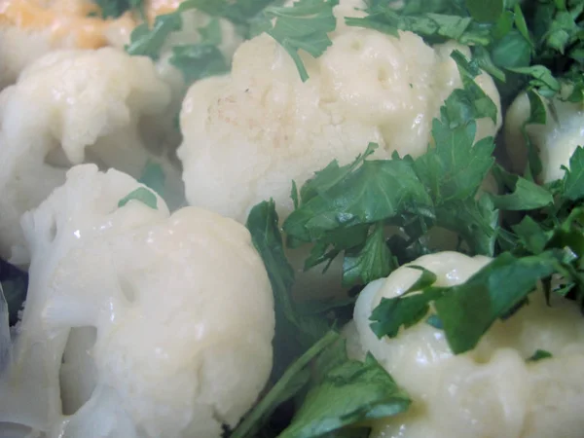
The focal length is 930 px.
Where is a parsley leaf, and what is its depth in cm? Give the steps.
Location: (468, 300)
Opposite edges: (375, 331), (560, 261)
Apparent size = √((560 − 375)² + (331 − 261)²) = 198 px
Physical size ≈ 3.0 cm
Distance from the camera = focal length × physical size / apparent size = 930 × 3.0 / 198 = 14.1 cm
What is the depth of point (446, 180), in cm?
16.2
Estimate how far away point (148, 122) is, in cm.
20.6
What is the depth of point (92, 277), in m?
0.155
